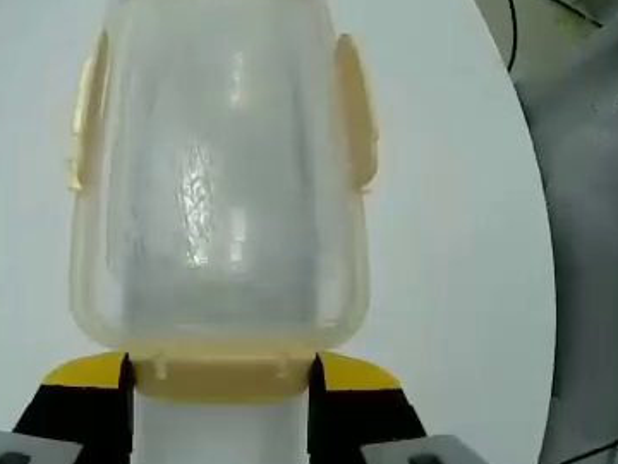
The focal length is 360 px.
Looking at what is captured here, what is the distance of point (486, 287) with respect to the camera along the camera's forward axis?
0.241 meters

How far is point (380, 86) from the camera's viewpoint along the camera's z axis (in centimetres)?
25.6

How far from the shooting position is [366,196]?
235 millimetres

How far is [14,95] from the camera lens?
0.651ft

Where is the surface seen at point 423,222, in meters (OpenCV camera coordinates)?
(0.078, -0.005, 0.240)

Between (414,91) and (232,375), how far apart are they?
24.2cm

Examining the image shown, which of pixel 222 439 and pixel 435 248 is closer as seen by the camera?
pixel 222 439

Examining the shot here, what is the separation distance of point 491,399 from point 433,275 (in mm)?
112

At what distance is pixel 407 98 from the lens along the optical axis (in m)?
0.259

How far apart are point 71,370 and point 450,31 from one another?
36.6 centimetres

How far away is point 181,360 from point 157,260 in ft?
0.230

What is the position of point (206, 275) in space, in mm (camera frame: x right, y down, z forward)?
(-46, 21, 161)

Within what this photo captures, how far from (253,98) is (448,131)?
0.161 meters

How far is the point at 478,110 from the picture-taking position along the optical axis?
0.890 feet

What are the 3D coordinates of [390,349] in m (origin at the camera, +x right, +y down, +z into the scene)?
(0.054, 0.074, 0.219)

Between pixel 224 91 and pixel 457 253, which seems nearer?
pixel 224 91

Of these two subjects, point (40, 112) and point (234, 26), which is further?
point (40, 112)

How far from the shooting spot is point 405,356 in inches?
8.68

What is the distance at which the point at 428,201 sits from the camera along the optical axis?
24.4 cm

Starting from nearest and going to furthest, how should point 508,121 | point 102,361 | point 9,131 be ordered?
point 102,361
point 9,131
point 508,121

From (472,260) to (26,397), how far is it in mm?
315

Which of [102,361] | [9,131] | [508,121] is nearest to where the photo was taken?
[102,361]

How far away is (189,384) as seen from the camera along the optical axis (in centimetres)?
10.3
